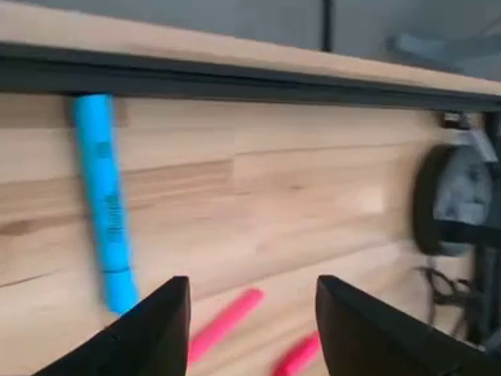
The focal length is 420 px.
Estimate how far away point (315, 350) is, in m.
0.360
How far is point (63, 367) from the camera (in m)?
0.062
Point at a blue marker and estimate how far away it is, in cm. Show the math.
Location: (103, 200)
Edge pixels: (87, 206), (124, 201)
Size in pixels = sqrt((124 - 87)^2 + (206 - 201)^2) = 37 px
Actual size: about 1.9 cm
Distance = focal length * actual size / size in pixels = 420 * 1.9 / 37 = 21.6 cm
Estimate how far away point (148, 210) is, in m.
0.254
